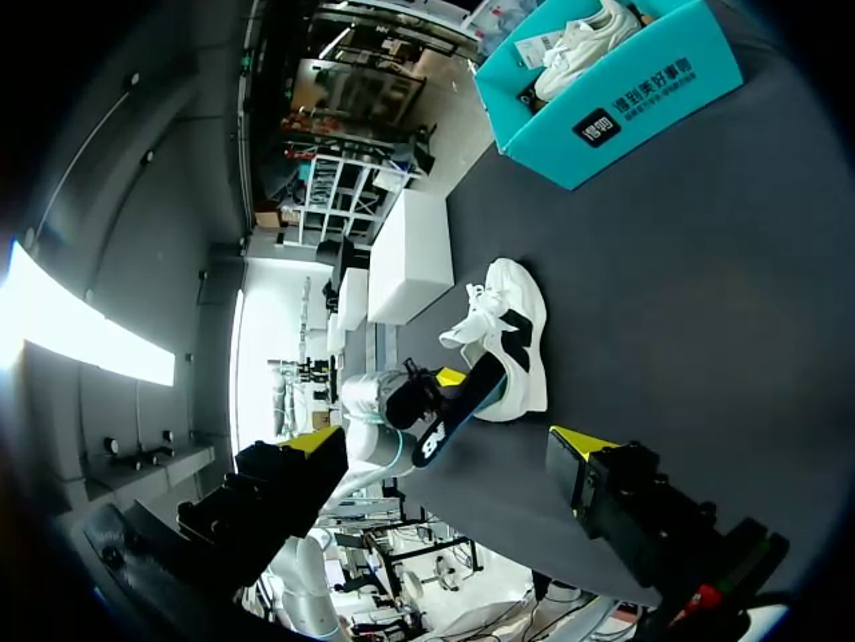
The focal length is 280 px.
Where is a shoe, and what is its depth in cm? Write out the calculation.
Location: (502, 327)
Endpoints: (440, 340), (540, 339)
Size in pixels = sqrt((540 - 440)^2 + (340 - 339)^2) = 100 px
Real size ≈ 16.6 cm
Distance from the camera = focal length * real size / size in pixels = 280 * 16.6 / 100 = 46.5 cm
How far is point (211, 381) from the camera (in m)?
3.354
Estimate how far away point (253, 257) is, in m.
4.116
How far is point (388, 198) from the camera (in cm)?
393.9
